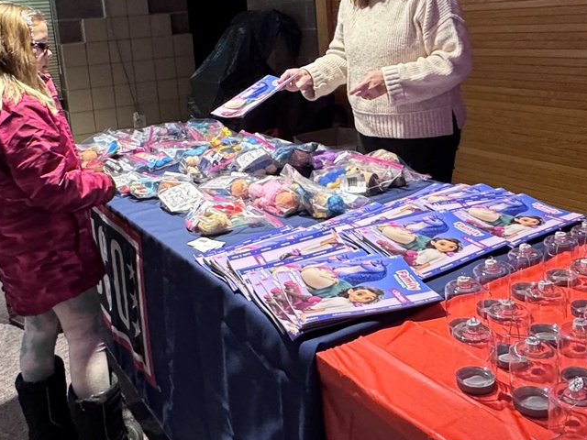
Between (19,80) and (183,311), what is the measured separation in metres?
0.71

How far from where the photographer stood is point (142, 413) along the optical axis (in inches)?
92.2

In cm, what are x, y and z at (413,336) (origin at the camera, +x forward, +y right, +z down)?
(118, 20, 19)

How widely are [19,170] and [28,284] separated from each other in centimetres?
33

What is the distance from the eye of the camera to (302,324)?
1180 mm

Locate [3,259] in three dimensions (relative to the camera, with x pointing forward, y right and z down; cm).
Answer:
(178, -75, 10)

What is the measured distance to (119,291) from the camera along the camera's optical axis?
2210mm

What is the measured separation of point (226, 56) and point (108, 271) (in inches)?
106

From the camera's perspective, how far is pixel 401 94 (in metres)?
2.11

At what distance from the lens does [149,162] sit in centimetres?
240

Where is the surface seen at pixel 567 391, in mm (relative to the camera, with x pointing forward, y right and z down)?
(905, 344, 216)

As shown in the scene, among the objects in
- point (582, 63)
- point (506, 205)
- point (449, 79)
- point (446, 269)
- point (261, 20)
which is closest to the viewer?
point (446, 269)

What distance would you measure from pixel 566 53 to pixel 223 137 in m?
1.68

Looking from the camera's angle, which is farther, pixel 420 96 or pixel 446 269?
pixel 420 96

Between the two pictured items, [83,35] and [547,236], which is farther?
[83,35]

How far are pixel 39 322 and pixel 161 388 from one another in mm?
385

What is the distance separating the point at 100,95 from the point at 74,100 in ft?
0.71

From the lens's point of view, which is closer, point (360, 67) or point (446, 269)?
point (446, 269)

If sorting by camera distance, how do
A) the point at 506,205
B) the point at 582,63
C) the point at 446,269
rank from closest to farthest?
1. the point at 446,269
2. the point at 506,205
3. the point at 582,63

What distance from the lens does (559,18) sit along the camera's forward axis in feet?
10.5

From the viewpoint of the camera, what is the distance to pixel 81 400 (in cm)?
191

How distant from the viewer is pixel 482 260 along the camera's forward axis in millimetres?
1409

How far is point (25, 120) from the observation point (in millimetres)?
1629
